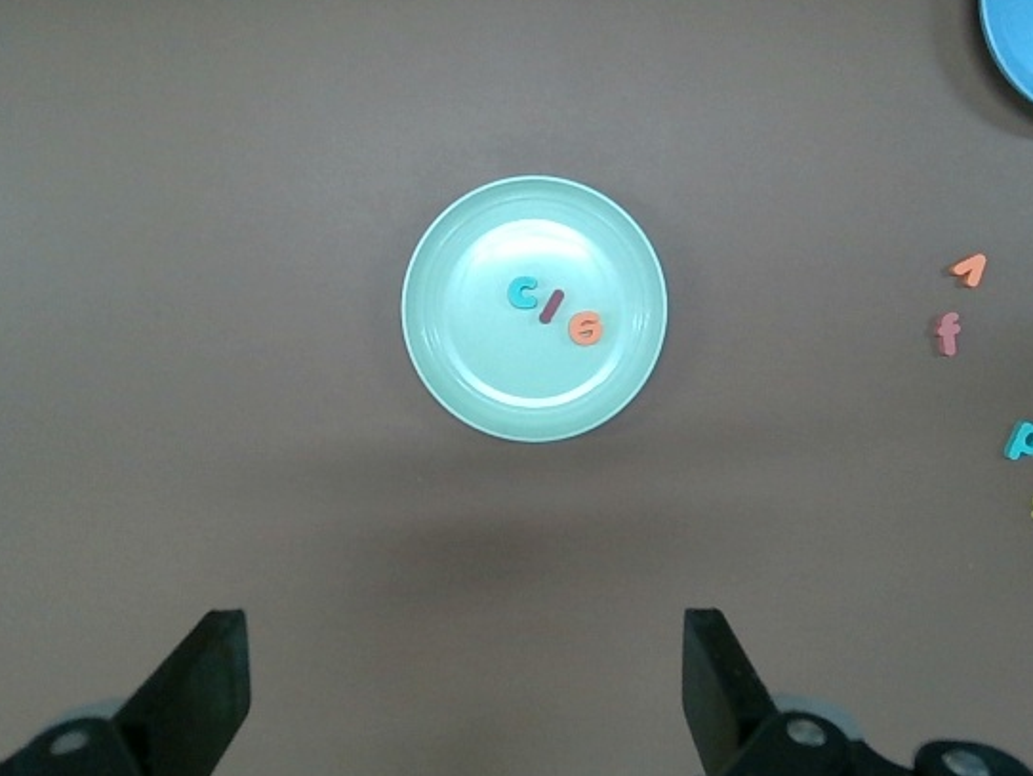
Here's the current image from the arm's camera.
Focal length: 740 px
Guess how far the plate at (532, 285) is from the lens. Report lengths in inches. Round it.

22 inches.

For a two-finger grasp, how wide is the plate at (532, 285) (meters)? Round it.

0.20 meters.

